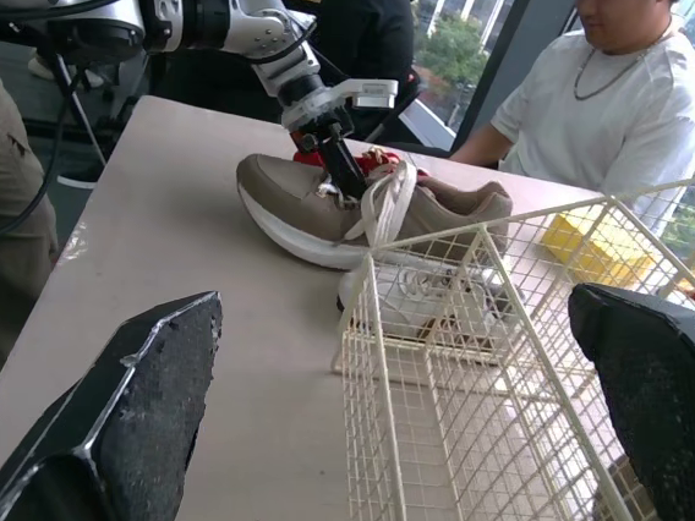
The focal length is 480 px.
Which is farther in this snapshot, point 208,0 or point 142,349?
point 208,0

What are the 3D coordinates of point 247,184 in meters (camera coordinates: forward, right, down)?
(0.440, -0.092, -0.070)

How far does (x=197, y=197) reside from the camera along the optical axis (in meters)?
0.481

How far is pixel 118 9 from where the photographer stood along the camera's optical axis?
327 millimetres

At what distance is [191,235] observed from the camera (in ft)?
1.422

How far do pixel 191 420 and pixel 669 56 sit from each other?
108.5 centimetres

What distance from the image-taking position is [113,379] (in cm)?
6.5

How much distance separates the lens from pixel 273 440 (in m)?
0.302

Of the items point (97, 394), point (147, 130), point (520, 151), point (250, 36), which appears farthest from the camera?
point (520, 151)

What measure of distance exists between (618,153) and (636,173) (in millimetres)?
67

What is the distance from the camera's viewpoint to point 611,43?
90.6 centimetres

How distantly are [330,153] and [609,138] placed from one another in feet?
2.403

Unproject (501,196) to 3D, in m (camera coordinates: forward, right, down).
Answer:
(0.414, 0.134, -0.056)

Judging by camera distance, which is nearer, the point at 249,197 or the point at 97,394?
the point at 97,394

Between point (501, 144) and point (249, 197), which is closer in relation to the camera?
point (249, 197)

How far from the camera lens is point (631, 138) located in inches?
35.11

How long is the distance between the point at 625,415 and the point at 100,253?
1.297 feet

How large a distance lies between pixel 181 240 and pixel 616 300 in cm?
39.4

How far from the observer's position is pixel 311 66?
442 mm

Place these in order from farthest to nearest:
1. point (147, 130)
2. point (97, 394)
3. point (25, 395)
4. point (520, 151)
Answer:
point (520, 151) → point (147, 130) → point (25, 395) → point (97, 394)

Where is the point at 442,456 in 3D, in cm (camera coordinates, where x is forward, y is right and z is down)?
(32.3, 6.4, 13.3)

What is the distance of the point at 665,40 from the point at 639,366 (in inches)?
42.08

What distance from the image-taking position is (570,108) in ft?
3.250
